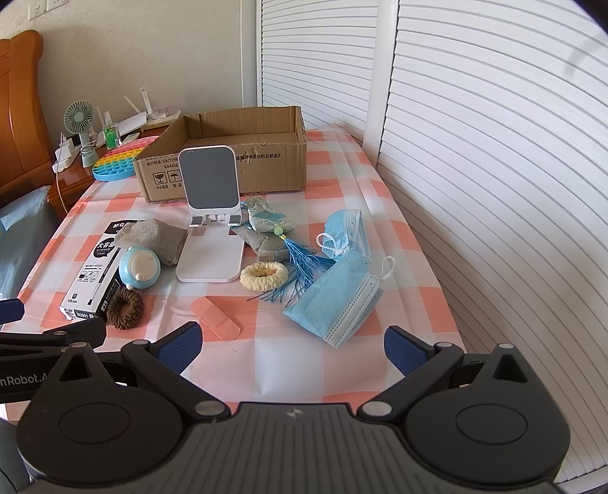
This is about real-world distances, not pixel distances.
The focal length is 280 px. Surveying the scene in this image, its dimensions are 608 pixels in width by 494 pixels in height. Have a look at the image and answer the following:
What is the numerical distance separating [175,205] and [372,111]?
39.5 cm

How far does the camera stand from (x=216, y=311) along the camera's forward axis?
257mm

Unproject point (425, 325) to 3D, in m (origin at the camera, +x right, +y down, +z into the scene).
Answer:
(0.127, 0.063, 0.246)

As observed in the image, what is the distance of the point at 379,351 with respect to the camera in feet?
0.754

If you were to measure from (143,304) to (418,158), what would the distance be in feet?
1.508

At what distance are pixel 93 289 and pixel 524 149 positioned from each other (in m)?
0.536

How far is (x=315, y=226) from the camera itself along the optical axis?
1.155ft

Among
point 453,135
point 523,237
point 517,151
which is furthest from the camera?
point 453,135

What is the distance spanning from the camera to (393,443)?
0.141 feet

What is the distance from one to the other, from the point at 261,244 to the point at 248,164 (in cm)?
13.4

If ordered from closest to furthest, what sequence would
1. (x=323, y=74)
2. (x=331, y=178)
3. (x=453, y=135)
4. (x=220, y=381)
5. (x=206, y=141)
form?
(x=220, y=381), (x=453, y=135), (x=331, y=178), (x=206, y=141), (x=323, y=74)

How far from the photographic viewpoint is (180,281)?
0.289 m

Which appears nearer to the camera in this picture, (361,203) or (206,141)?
(361,203)

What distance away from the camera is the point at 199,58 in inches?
33.67

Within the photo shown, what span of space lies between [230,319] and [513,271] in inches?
15.05

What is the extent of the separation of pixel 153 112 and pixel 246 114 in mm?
558

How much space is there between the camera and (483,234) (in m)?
0.353

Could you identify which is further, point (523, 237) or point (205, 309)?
point (523, 237)

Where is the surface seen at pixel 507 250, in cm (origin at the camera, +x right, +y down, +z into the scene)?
(30.6, -1.3, 32.0)

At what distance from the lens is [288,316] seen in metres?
0.239

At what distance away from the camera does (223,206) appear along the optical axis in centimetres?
32.6

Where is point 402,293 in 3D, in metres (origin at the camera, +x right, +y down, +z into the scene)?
(0.113, 0.035, 0.274)

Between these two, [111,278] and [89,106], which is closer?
[111,278]
